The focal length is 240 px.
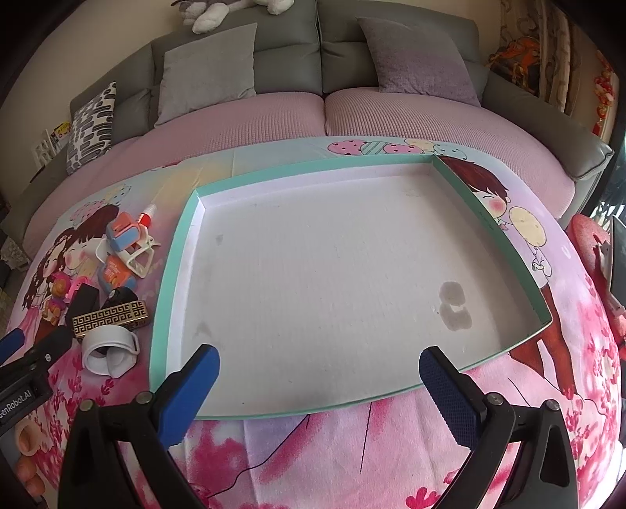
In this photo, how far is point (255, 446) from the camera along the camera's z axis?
12.1 centimetres

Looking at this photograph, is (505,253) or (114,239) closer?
(505,253)

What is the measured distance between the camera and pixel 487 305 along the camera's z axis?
16.0 cm

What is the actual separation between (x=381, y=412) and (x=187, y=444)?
13.5 cm

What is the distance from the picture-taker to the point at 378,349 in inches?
6.02

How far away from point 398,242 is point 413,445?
6.38 inches

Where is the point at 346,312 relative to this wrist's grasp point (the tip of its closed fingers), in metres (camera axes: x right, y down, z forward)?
(0.020, -0.011, 0.041)

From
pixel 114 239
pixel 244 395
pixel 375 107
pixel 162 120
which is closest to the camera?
pixel 244 395

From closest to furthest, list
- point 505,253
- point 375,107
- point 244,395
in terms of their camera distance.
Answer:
1. point 244,395
2. point 505,253
3. point 375,107

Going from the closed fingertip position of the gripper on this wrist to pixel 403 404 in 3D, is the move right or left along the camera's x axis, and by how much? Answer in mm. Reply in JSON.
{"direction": "right", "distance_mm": 53}

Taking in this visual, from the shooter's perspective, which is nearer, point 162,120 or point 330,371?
point 330,371

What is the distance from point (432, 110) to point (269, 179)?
516 mm

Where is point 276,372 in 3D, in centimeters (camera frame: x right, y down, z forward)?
(-2.7, 6.4, 15.0)

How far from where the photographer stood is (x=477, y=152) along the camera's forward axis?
31.9cm

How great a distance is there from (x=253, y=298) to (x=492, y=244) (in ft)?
0.72

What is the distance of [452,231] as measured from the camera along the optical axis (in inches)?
8.15

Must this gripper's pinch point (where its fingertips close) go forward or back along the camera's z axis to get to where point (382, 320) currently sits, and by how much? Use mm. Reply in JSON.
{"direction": "forward", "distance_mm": 35}

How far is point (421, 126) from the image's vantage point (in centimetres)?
39.8

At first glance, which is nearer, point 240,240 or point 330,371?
point 330,371

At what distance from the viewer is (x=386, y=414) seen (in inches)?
5.06

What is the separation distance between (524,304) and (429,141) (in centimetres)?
31.6

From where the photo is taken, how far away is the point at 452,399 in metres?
0.07

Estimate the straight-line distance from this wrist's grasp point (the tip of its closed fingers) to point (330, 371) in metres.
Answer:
0.03

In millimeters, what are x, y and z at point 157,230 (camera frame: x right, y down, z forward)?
(-201, -58, 250)

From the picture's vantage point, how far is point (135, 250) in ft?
0.67

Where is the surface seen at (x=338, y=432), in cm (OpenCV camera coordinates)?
(1.3, 9.5, 12.5)

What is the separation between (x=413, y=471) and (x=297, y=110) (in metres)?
0.67
